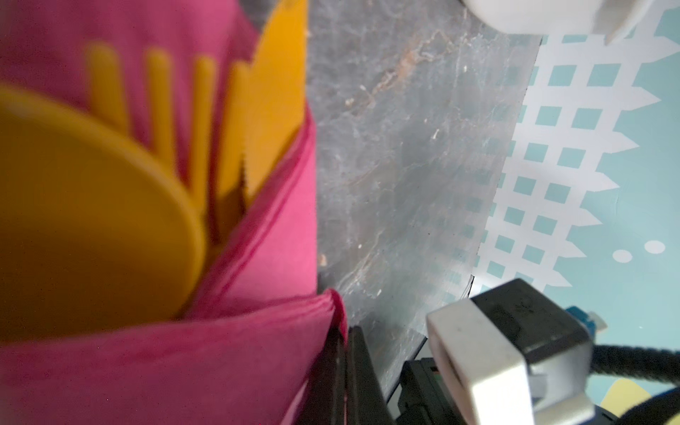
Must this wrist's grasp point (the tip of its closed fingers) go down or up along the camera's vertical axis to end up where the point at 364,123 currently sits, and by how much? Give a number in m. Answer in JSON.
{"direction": "up", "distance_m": 0.079}

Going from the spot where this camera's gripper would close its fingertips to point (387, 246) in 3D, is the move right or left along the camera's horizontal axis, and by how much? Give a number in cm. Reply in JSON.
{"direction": "right", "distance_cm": 2.5}

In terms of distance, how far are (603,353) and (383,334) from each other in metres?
0.11

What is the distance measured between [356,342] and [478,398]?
0.137 feet

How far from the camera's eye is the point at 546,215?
1.471ft

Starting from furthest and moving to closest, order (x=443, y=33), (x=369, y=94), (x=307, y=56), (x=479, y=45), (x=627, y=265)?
1. (x=627, y=265)
2. (x=479, y=45)
3. (x=443, y=33)
4. (x=369, y=94)
5. (x=307, y=56)

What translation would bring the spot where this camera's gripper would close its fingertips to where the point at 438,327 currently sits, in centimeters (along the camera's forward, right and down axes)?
(0.0, 3.8, -0.5)

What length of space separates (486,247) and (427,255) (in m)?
0.41

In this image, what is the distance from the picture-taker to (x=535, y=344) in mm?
77

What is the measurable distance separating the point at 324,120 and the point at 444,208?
160mm

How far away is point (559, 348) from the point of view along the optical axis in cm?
7.5

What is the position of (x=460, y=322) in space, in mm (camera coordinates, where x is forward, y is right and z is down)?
(93, 45, 43)

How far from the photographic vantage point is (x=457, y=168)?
0.655ft

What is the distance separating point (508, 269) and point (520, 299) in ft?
1.66

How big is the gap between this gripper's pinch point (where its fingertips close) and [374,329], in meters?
0.07

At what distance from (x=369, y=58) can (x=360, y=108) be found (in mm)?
15

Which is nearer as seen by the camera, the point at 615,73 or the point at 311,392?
the point at 311,392

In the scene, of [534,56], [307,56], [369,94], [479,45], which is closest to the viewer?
[307,56]

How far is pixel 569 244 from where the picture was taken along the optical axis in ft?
1.43

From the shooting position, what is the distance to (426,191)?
158 mm

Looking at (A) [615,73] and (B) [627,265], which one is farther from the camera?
(B) [627,265]

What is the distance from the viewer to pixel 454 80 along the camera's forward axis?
0.14 meters

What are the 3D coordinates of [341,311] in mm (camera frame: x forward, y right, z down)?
(94, -1, 39)

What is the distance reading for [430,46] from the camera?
0.357ft

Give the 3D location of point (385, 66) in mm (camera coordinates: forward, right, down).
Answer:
(88, 15, -48)

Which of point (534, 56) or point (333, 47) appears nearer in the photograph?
point (333, 47)

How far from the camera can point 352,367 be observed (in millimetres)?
71
